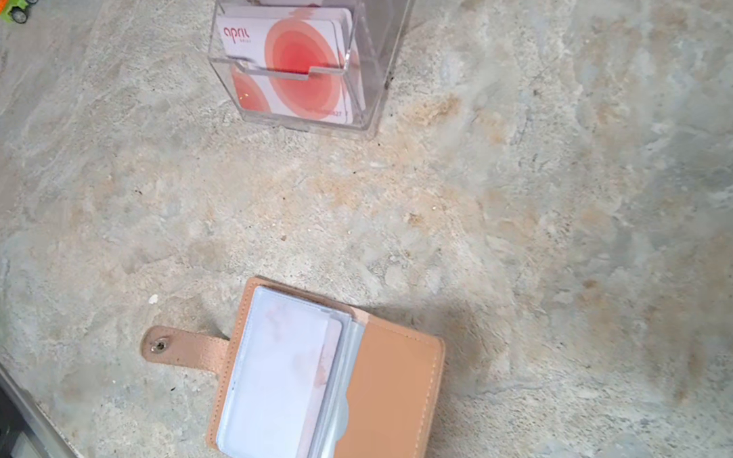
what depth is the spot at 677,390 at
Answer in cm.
20.0 centimetres.
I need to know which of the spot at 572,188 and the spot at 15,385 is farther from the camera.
The spot at 15,385.
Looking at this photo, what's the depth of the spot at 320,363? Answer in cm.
25.9 centimetres.
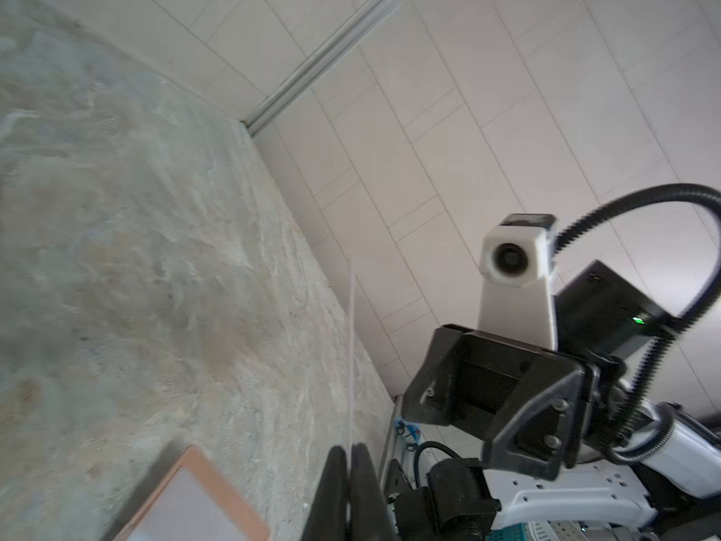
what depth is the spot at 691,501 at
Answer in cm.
34.4 centimetres.
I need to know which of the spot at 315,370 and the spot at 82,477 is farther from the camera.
The spot at 315,370.
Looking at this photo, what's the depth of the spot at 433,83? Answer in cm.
66.5 centimetres.
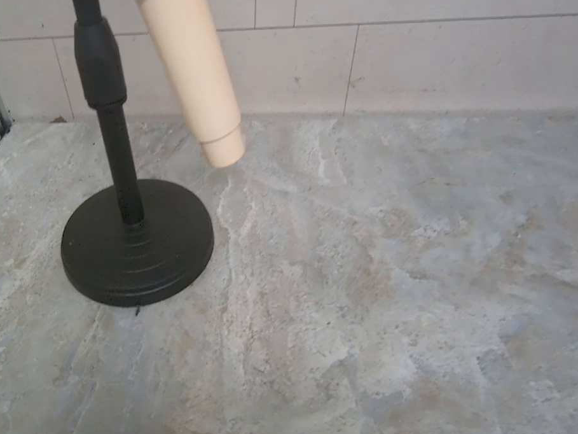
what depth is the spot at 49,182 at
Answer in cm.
33.4 centimetres.
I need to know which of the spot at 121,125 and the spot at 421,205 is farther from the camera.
The spot at 421,205.
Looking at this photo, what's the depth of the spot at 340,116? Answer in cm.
42.2 centimetres.
